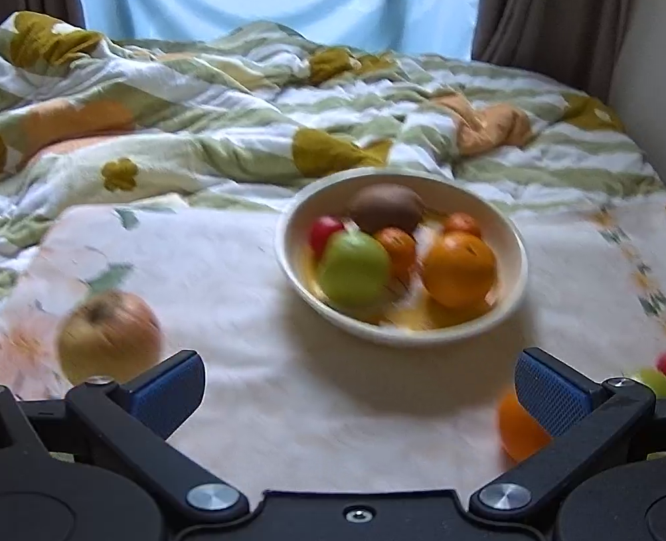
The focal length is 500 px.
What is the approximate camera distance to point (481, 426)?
0.293 m

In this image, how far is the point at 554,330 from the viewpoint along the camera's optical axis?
352mm

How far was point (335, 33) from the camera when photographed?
143.2 cm

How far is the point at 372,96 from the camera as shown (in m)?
1.022

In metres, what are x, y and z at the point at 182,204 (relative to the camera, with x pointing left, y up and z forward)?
(0.233, 0.101, 0.740)

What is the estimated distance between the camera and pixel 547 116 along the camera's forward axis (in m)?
0.991

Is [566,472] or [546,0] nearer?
[566,472]

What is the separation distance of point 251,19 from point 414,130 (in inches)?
34.79

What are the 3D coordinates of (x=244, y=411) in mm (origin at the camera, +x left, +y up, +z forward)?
(55, -88, 297)

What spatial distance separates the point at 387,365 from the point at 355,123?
70.8 centimetres

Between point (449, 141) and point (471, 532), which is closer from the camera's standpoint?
point (471, 532)

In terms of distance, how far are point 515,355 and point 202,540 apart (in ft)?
1.038

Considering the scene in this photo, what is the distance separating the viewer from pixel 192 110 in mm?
904

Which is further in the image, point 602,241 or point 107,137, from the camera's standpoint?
point 107,137

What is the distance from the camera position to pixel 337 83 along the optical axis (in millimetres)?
1089

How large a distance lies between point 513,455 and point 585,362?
4.36 inches

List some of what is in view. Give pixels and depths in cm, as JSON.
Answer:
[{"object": "cream bowl", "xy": [512, 273], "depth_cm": 36.5}, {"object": "yellowish apple", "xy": [110, 338], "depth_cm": 26.0}, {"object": "kiwi", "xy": [386, 208], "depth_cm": 38.7}, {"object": "rumpled floral duvet", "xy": [200, 117], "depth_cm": 89.1}, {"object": "green apple", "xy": [356, 268], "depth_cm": 33.0}]

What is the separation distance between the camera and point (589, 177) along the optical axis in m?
0.829
